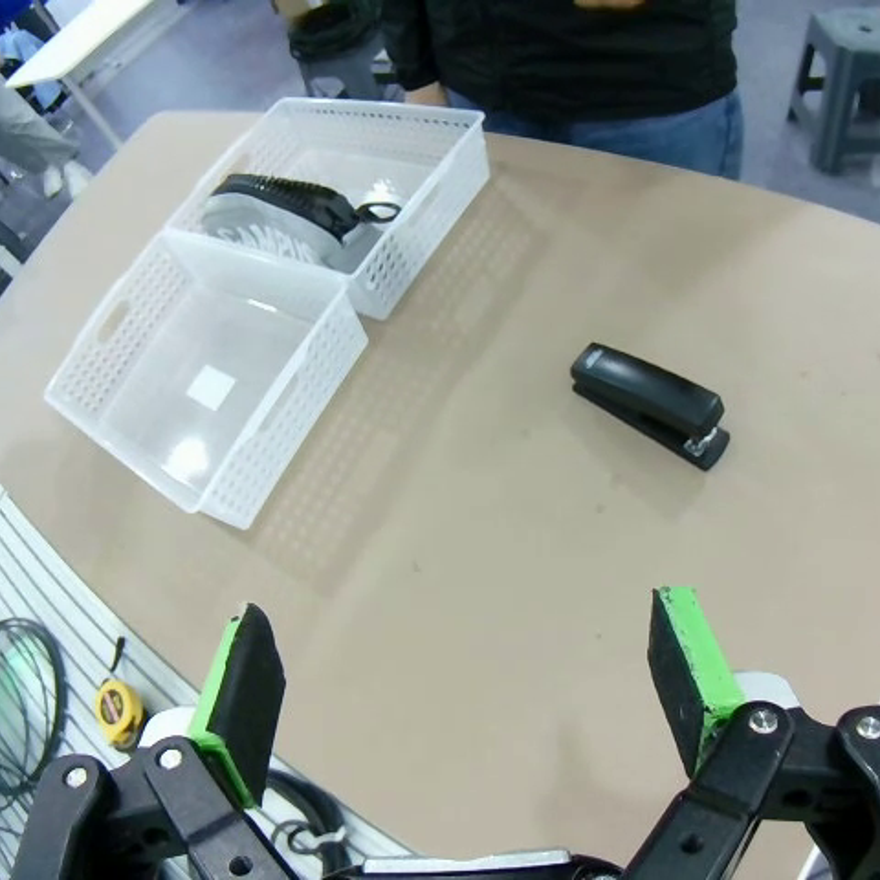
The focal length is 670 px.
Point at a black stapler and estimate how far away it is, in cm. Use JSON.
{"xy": [668, 407], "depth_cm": 41.8}
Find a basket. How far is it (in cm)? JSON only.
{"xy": [217, 352], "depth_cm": 59.0}
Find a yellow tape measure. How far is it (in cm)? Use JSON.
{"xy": [118, 704], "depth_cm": 57.6}
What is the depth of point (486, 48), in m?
0.62
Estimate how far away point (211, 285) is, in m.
0.63
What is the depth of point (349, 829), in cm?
51.0
